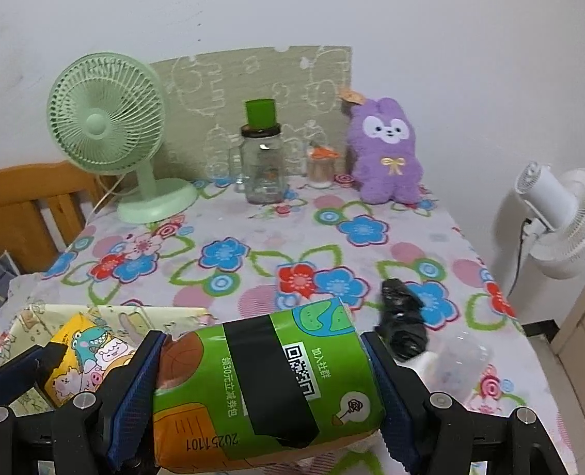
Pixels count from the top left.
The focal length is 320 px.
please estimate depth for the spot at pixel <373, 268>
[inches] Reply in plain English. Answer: Approximately 16.6 inches.
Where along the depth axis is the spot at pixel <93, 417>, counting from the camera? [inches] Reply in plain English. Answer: 2.3 inches from the camera.
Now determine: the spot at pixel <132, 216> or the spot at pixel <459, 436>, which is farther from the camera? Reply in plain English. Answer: My answer is the spot at pixel <132, 216>.
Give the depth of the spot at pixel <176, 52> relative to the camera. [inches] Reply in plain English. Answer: The camera is 21.7 inches from the spot at pixel <176, 52>.
